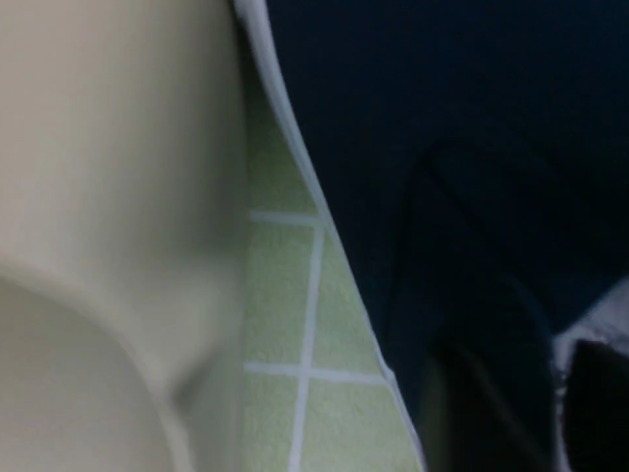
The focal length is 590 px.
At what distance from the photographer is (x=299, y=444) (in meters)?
0.156

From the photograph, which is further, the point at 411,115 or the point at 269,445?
the point at 269,445

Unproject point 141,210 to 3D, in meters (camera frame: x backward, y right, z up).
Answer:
(-0.093, -0.028, 0.004)

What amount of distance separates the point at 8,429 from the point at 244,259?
0.220 ft

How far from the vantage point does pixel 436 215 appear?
0.376 feet

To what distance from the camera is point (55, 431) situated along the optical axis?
0.134m

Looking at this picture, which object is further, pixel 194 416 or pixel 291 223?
pixel 291 223

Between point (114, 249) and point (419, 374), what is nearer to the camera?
point (114, 249)

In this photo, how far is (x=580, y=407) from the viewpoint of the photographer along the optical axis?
4.27 inches

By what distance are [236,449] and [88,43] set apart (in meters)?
0.103

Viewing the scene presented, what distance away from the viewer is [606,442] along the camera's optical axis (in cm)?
10.1

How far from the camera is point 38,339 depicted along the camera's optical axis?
0.132 metres

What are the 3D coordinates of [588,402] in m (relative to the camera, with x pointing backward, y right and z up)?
(-0.107, 0.048, -0.029)

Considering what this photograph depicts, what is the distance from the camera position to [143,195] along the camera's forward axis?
93mm

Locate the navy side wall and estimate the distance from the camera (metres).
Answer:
(457,99), 0.113 metres

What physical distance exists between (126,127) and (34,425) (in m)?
0.082

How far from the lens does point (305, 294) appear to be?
15.3 centimetres

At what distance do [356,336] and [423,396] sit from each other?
3.8 centimetres
